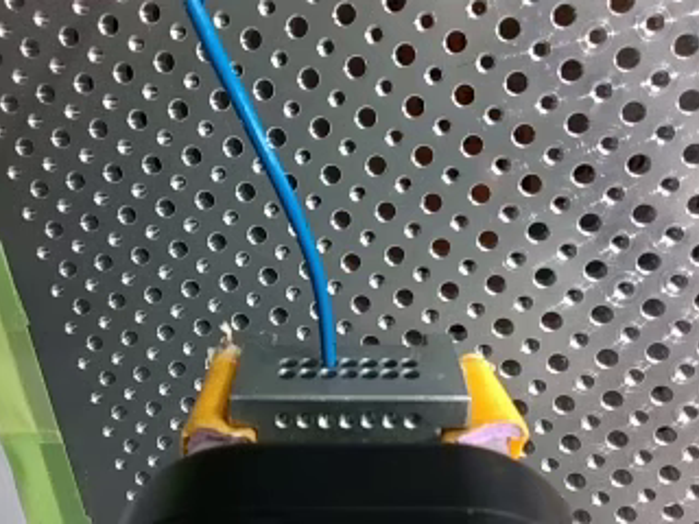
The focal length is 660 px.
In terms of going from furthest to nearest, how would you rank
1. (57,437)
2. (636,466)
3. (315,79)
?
1. (57,437)
2. (636,466)
3. (315,79)

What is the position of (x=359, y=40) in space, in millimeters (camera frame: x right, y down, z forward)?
(4, -88, 265)

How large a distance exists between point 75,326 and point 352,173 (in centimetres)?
16.6

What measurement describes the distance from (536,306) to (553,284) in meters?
0.012

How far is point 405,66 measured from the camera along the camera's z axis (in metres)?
0.265

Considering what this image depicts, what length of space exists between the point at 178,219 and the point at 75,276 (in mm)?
65

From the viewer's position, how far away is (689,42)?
24.5 centimetres

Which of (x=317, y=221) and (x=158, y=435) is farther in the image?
(x=158, y=435)

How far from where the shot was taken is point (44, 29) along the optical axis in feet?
0.945

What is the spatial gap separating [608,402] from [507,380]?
4.4 cm

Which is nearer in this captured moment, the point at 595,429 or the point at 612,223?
the point at 612,223

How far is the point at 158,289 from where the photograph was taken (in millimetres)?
319

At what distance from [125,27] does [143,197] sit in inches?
2.87

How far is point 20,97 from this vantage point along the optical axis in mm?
299

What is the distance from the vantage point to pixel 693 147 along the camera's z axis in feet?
0.847

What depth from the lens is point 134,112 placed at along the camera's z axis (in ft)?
0.957

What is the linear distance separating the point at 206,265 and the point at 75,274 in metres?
0.068

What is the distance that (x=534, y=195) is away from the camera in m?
0.270

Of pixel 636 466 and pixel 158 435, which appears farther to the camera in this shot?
pixel 158 435

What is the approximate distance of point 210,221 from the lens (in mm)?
300

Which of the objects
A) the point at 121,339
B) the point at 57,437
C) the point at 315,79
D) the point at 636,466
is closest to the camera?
the point at 315,79

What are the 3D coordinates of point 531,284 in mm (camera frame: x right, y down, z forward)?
(78, 10, 281)

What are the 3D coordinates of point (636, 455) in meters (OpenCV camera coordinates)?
(0.129, 0.087, 0.296)
